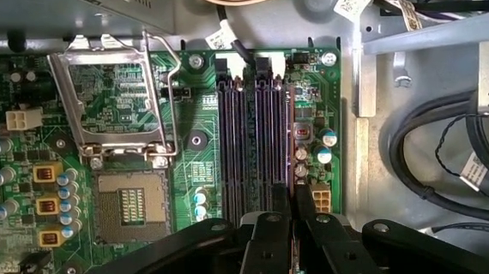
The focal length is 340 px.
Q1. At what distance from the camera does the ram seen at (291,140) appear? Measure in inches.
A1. 7.1 inches.

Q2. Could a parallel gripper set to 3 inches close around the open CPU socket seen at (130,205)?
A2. Yes.

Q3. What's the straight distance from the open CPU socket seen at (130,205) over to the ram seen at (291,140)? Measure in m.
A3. 0.098 metres.

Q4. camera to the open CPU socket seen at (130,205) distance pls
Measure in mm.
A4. 190 millimetres.

